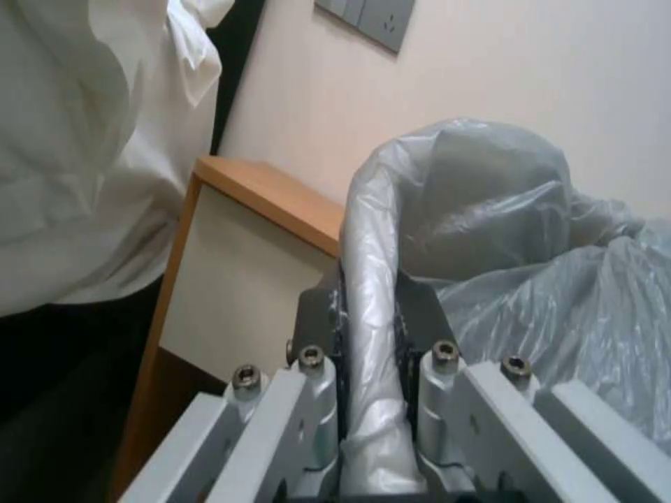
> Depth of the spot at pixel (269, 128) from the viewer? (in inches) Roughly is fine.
25 in
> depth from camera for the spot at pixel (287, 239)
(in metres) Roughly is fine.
0.35 m
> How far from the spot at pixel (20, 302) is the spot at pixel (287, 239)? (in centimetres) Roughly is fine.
22 cm
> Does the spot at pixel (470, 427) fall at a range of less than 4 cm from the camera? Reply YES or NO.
NO
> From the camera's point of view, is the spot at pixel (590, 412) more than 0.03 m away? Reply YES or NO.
YES
